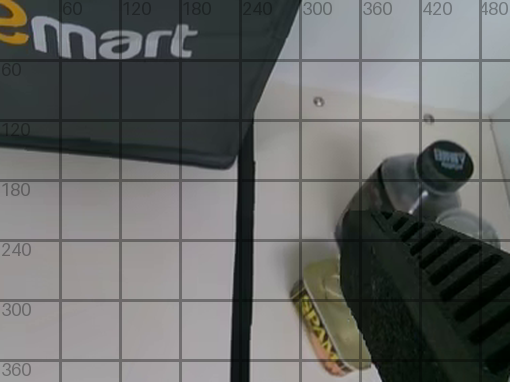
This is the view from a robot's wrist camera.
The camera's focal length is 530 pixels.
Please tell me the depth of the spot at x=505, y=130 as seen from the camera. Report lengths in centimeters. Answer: 66.9 cm.
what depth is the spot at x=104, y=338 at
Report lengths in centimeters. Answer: 45.8 cm.
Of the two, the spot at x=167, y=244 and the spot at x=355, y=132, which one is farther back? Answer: The spot at x=355, y=132.
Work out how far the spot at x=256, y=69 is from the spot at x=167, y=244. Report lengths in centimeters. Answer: 19.4 cm.
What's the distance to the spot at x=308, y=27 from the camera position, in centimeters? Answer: 56.8 cm.
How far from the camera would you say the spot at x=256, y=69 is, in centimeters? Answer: 42.2 cm.
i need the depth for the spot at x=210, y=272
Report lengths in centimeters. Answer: 51.2 cm.
